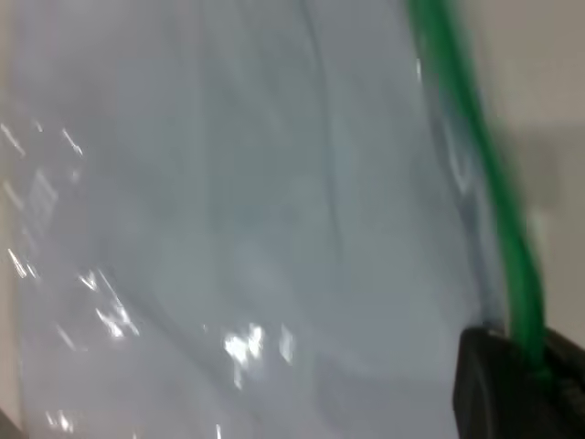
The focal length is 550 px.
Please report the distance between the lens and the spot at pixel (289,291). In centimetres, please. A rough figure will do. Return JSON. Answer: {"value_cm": 21}
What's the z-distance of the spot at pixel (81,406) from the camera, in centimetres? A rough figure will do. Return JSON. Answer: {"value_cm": 24}
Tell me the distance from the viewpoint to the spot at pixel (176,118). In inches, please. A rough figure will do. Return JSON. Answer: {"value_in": 9}
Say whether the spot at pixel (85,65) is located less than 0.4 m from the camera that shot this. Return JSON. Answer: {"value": true}
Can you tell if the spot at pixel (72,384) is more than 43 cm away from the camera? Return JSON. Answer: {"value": false}
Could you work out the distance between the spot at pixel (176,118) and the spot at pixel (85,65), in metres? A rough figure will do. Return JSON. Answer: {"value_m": 0.04}
